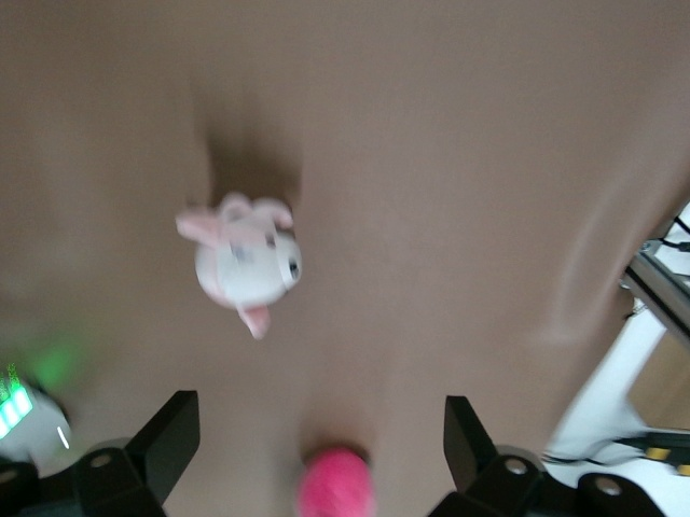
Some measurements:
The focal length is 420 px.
camera to the surface at (443, 222) longer than camera to the puppy at (243, 259)? Return JSON.
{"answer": true}
Any idea how far the puppy at (243, 259) is from the distant pink toy at (337, 485) (cm)? Return JSON.
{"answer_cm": 51.9}
Tell me the distance between the camera and the distant pink toy at (337, 485). In cm, please. Return JSON.
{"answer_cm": 75.9}
distance camera the surface at (35, 192)
In cm, please. Return JSON.
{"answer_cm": 57.3}
Which of these two is further from the camera: the surface at (154, 444), the surface at (552, 92)? Return JSON.
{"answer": "surface at (552, 92)"}
Do you think the surface at (165, 257) or the surface at (187, 35) is closer to the camera? Return JSON.
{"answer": "surface at (187, 35)"}
How far into the scene is the surface at (580, 103), counting from the camera (cm)? Return JSON.
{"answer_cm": 46.6}
